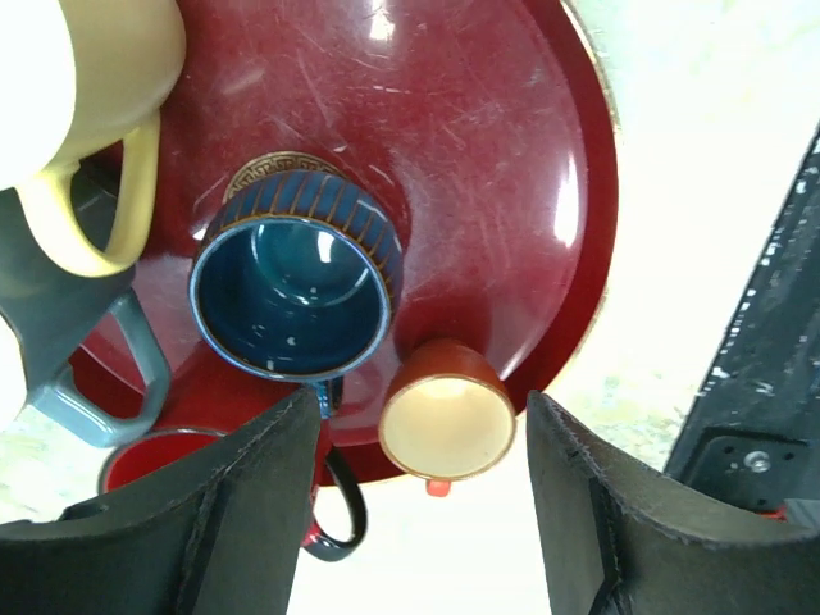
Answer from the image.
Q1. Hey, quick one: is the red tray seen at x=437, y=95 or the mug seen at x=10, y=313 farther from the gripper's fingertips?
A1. red tray

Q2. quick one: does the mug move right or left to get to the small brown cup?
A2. right

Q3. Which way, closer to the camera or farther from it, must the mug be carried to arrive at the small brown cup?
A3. farther

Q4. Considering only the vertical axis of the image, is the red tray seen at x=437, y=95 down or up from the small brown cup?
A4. up

